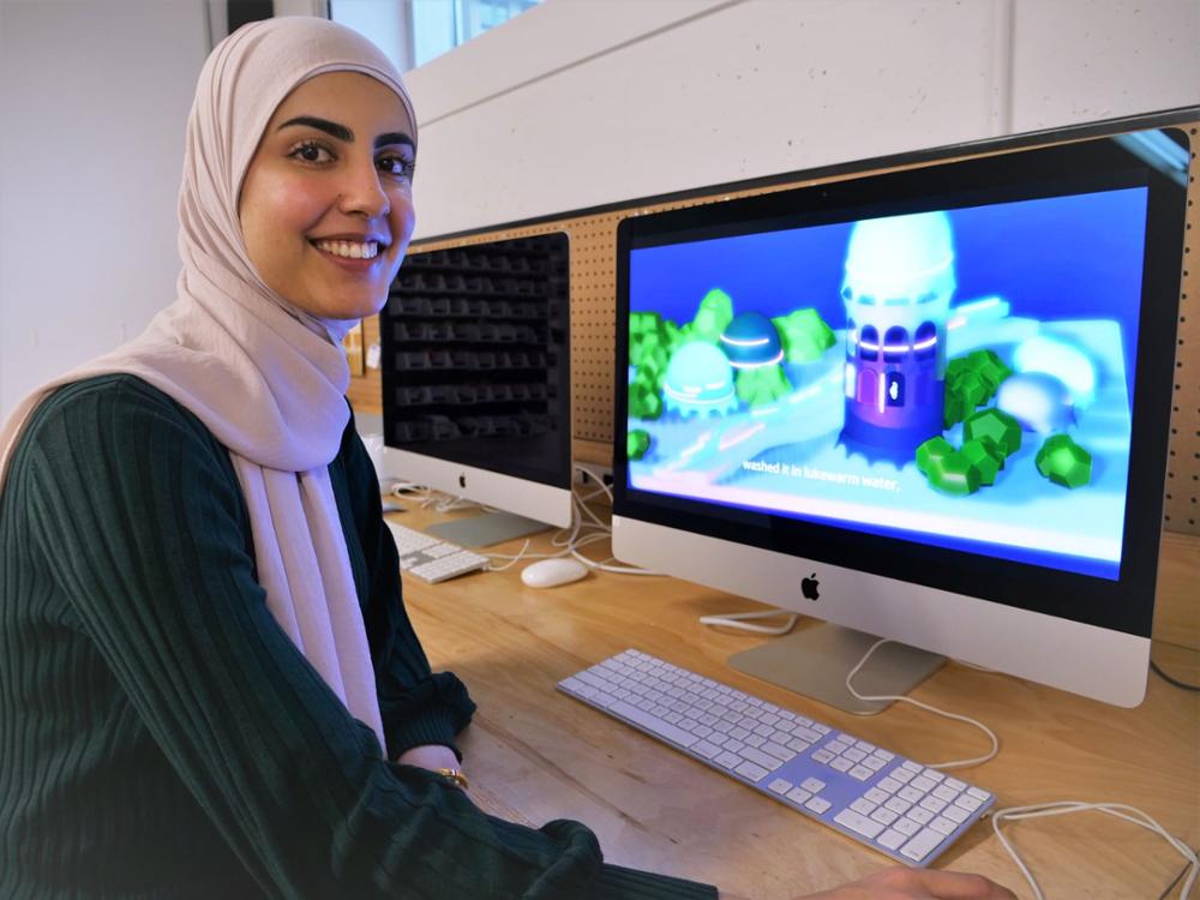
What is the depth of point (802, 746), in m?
0.69
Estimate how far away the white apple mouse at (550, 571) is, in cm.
120.0
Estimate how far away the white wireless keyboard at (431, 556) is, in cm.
130.0
